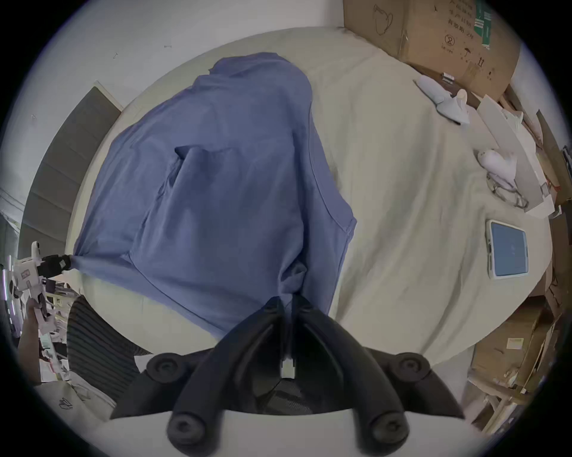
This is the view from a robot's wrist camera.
Judge whether the point at (266, 209) lies more than 7 centimeters away from the camera. Answer yes or no. Answer: yes
Determine whether the point at (185, 316) is located at a distance greater than 9.3 centimeters from the camera. Answer yes or no. Answer: yes
Could you work out the distance between the point at (261, 87) and the point at (358, 247)? Roughly is fine. Answer: 25 centimeters
